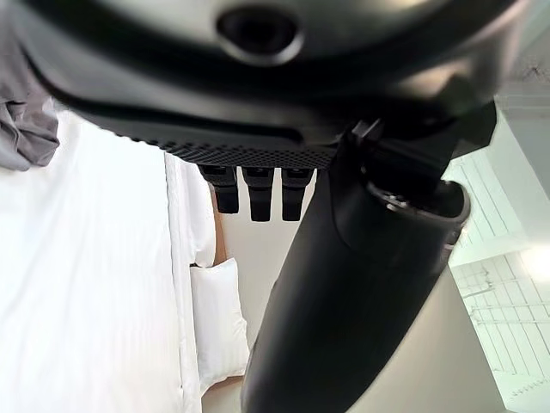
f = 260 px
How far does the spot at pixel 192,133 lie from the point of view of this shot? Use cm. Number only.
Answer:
6.6
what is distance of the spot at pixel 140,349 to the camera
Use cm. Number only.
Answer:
58.5
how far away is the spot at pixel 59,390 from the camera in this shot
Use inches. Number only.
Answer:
13.0
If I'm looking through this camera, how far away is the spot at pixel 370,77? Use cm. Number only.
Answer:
5.1
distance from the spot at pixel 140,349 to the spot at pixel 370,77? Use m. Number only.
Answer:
0.714
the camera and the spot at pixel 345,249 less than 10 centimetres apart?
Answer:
yes
